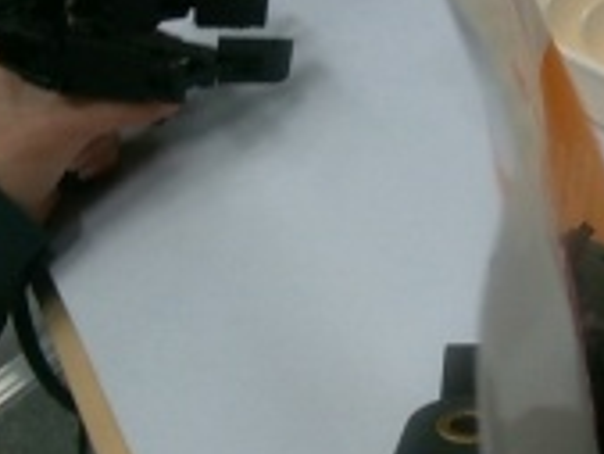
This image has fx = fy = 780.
Checking: how far is the spot at pixel (430, 144) from my camera right now? [centimetres]
=> 36.4
At what distance from the camera does the spot at pixel (1, 116) appear? [centimetres]
=> 41.7
What is the depth value of the spot at pixel (87, 223)? [centimetres]
=> 45.5
Quick one: depth of the spot at pixel (8, 23)? [centimetres]
=> 39.4
